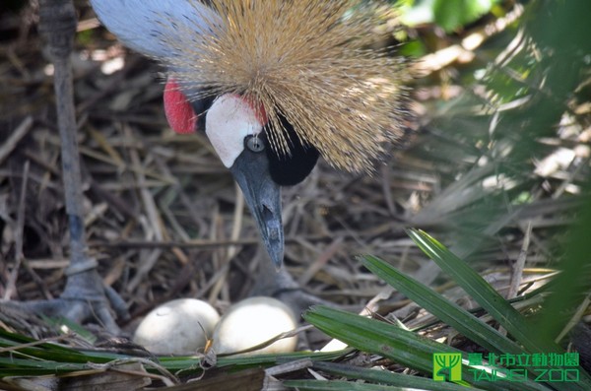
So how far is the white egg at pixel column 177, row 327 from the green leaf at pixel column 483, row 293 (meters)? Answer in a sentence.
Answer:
The distance is about 0.300 m.
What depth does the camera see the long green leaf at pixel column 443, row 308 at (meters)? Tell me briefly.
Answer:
Maybe 0.985 m.
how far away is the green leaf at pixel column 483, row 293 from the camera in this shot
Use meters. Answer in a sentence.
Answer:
The green leaf at pixel column 483, row 293 sits about 0.987 m away.
